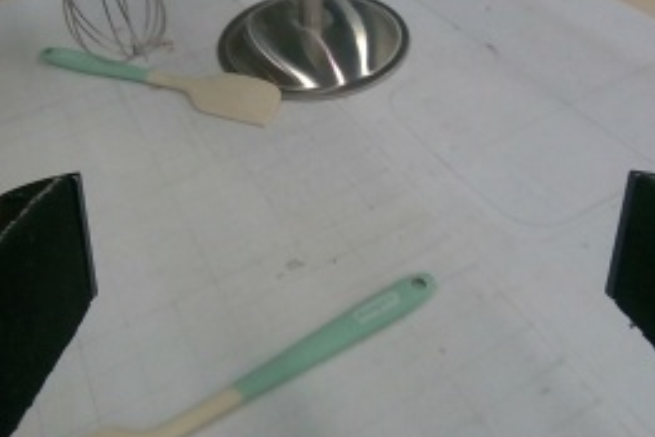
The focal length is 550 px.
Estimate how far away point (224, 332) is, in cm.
26.1
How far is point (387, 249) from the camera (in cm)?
28.5
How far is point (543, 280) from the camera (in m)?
0.266
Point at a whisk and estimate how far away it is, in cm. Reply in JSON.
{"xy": [116, 11], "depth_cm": 48.4}
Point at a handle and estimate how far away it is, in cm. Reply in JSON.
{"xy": [402, 297], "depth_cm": 25.9}
